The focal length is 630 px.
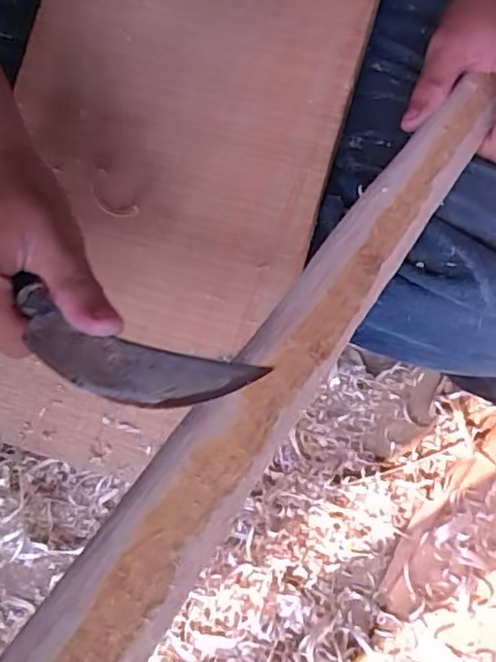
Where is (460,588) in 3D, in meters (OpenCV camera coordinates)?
(0.161, 0.195, 0.493)

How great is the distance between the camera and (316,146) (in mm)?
355

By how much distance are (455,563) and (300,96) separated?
367mm

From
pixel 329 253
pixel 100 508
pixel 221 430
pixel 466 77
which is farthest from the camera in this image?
pixel 100 508

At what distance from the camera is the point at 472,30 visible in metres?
0.333

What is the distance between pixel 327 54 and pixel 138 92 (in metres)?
0.113

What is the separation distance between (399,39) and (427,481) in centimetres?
33.7

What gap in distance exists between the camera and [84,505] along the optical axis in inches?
20.46

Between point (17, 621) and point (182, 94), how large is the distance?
425mm

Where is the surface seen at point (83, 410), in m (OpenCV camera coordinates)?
(-0.096, 0.045, 0.359)

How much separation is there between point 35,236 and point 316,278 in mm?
117

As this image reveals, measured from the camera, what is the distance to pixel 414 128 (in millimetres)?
331

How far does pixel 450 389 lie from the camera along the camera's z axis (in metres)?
0.540

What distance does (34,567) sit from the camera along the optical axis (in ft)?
1.688

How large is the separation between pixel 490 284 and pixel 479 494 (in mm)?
253

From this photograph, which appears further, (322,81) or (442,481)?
(442,481)

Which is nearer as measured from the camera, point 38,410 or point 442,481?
point 38,410

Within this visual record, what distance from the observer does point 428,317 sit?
0.354 m

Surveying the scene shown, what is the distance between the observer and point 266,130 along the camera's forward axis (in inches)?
14.14

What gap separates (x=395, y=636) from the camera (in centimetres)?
49.3

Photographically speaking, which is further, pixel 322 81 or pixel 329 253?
pixel 322 81

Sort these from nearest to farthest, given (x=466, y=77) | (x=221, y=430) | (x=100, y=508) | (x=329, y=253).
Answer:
(x=221, y=430)
(x=329, y=253)
(x=466, y=77)
(x=100, y=508)

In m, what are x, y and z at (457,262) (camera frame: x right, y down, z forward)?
(0.108, -0.036, 0.328)
